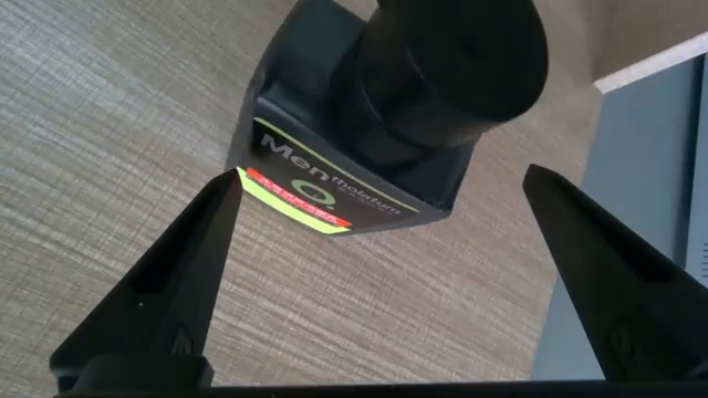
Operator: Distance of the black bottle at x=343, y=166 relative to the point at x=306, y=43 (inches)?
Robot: 1.2in.
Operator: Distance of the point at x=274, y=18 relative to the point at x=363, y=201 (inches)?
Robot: 5.3in.
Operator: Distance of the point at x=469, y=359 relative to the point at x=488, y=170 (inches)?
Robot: 4.6in.
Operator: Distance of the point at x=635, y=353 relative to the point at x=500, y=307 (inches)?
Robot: 6.3in.
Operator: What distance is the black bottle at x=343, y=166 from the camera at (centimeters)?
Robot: 9.0cm.
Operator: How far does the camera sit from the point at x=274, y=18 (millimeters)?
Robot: 189mm.
